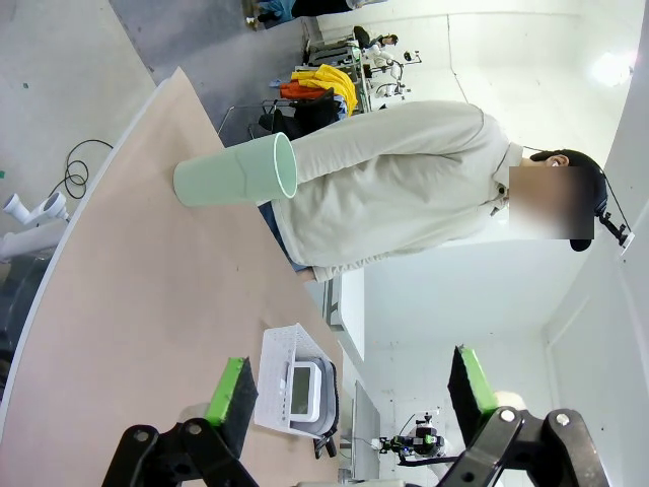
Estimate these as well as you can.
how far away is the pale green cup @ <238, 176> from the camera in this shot 44.6 centimetres
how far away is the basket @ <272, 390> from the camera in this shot 65.5 centimetres
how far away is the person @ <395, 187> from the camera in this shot 86.8 centimetres
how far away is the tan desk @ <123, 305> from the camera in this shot 36.7 centimetres
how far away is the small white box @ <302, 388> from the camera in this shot 78.0 centimetres
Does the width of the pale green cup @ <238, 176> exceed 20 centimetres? No
